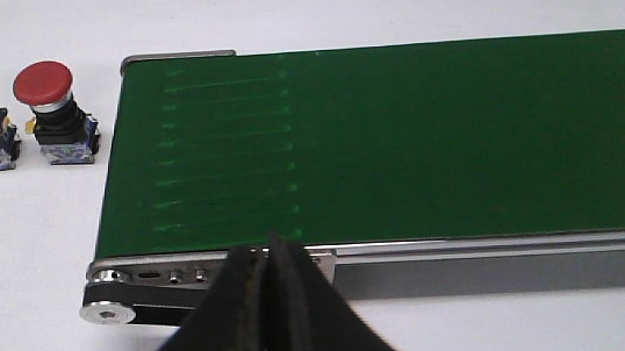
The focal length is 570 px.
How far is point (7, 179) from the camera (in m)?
0.424
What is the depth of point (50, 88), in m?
0.373
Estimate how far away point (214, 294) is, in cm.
9.5
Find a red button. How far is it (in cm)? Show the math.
Position in the image: (44, 81)
Edge pixels: (14, 83), (71, 83)
Apparent span = 71 − 14 = 57 px
Actual span ≈ 3.7 cm
Distance from the camera = focal length × actual span ÷ apparent span = 570 × 3.7 ÷ 57 = 37.0 cm
